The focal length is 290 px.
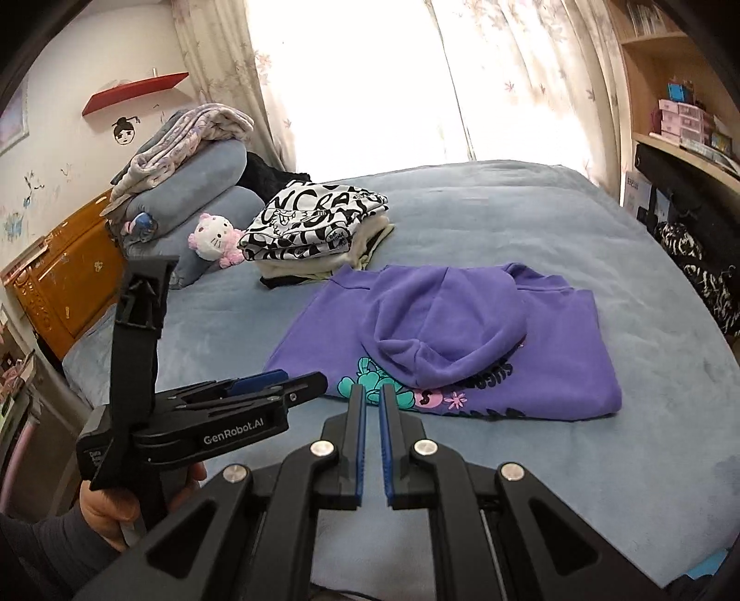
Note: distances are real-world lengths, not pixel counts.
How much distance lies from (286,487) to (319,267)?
0.573 meters

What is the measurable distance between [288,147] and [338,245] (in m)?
1.192

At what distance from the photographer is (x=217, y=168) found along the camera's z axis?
89.6 centimetres

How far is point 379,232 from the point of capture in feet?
2.365

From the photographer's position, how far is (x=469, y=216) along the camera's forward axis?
27.72 inches

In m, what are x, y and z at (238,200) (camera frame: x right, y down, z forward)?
(-0.559, -0.501, 1.029)

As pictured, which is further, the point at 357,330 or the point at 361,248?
the point at 361,248

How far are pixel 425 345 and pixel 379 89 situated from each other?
135.1 centimetres

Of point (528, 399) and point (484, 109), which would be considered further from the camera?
point (484, 109)

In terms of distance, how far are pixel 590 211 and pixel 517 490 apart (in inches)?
35.30

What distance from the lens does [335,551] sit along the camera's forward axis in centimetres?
21.5

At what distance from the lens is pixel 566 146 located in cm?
91.3

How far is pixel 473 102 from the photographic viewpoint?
962 mm

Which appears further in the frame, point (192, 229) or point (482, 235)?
point (192, 229)

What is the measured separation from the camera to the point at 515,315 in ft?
1.119

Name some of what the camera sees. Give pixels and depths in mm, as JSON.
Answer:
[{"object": "hoodie", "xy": [564, 352], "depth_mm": 320}, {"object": "pillows", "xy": [204, 176], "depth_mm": 852}]

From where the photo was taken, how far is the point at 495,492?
0.061m

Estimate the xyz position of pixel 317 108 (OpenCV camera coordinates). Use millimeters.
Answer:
(-283, -1114, 1179)
